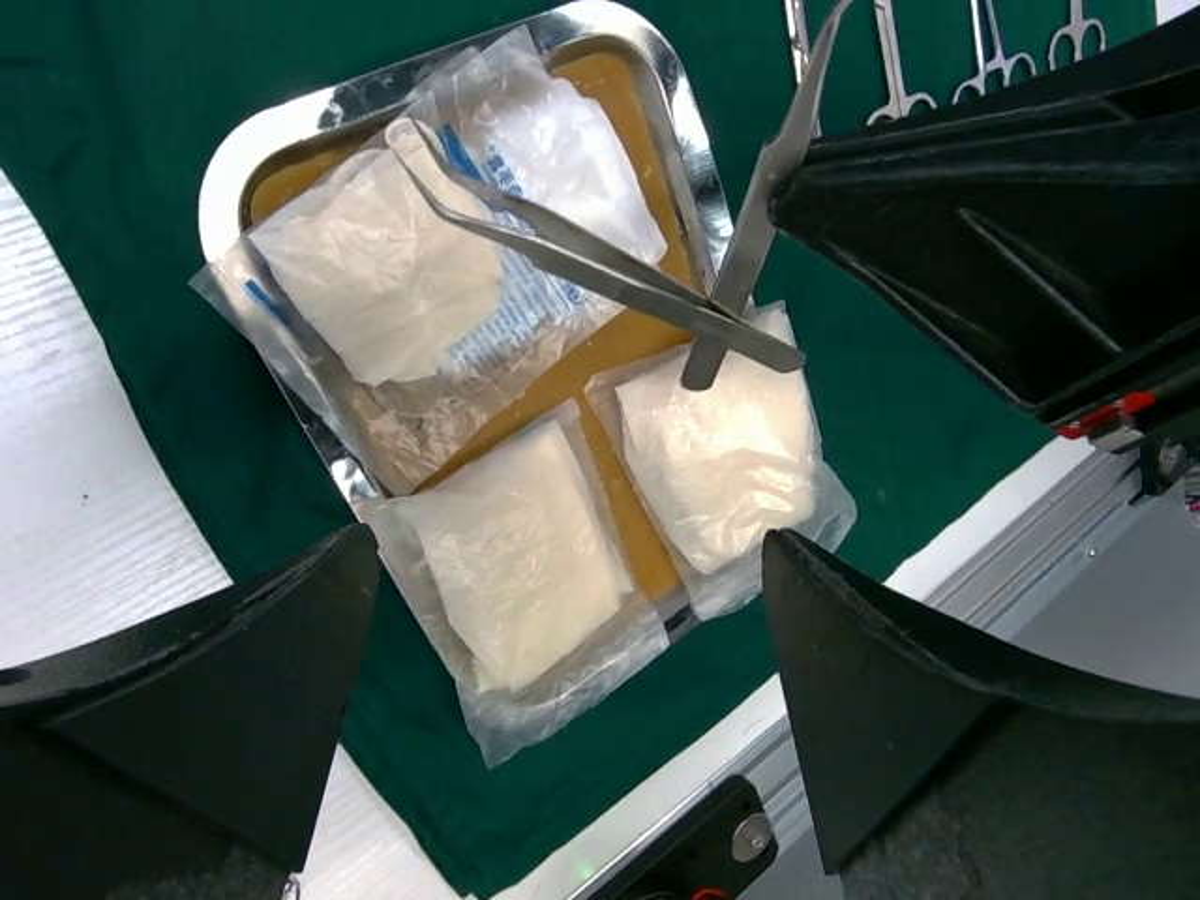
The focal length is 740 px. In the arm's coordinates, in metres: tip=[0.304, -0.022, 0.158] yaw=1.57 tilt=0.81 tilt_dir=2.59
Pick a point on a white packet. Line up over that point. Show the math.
White packet: pixel (722, 460)
Going straight down, the gripper lands at: (408, 434)
Offset right in the picture: about 0.130 m
Offset up in the picture: about -0.019 m
Picture right, in the arm's axes = (cos(yaw), sin(yaw)) = (cos(1.57), sin(1.57)) = (0.001, 1.000)
Picture up, in the arm's axes = (-sin(yaw), cos(yaw)) = (-1.000, 0.001)
Move = offset right * picture right + offset up * picture up = 0.130 * (0.001, 1.000) + (-0.019) * (-1.000, 0.001) = (0.019, 0.130) m
Goal = tip + move = (0.304, -0.022) + (0.019, 0.130) = (0.323, 0.108) m
Distance to move = sqrt(0.019^2 + 0.130^2) = 0.131 m
Lined up already (within 0.02 m)? 0.131 >= 0.02, so no
